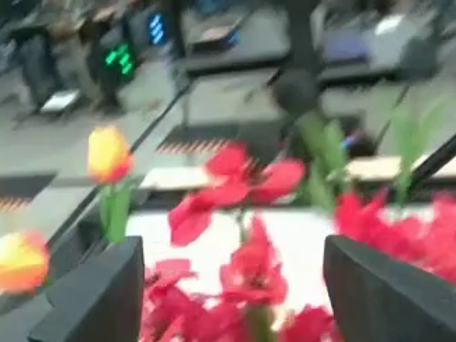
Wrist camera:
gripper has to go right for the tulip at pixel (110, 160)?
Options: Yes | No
No
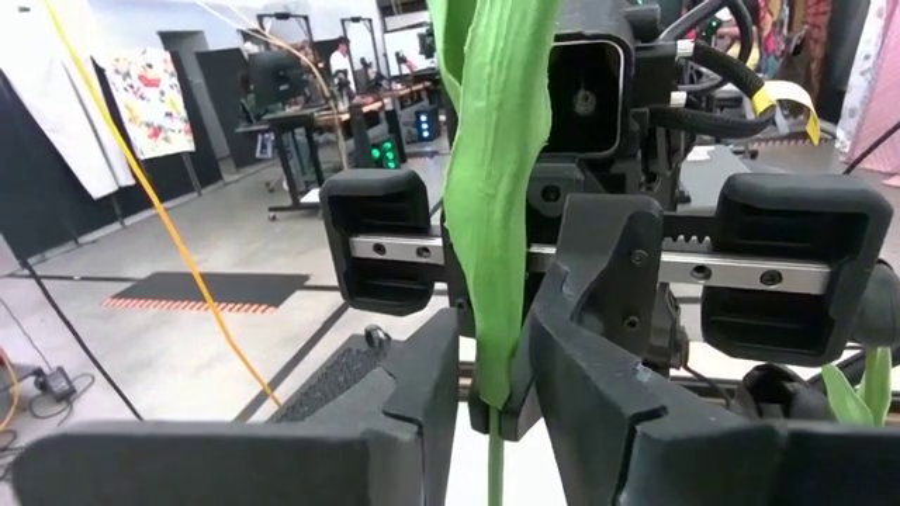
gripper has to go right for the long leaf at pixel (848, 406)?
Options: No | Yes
Yes
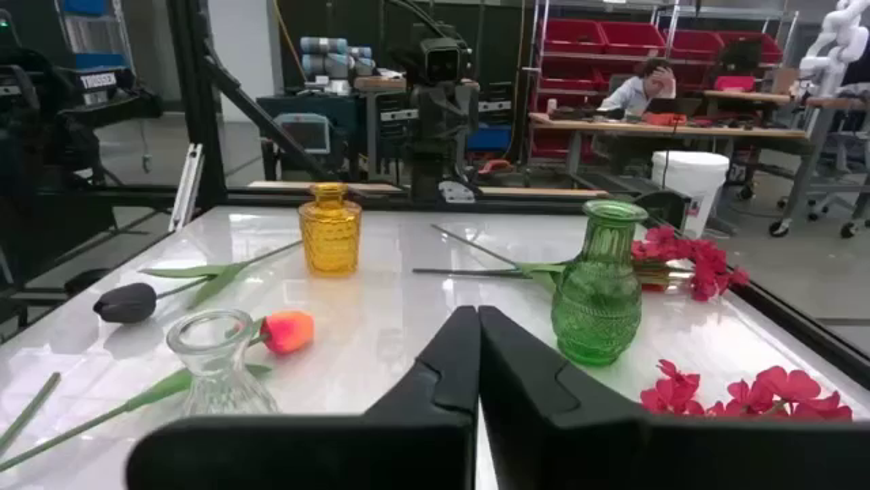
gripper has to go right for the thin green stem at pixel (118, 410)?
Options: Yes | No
No
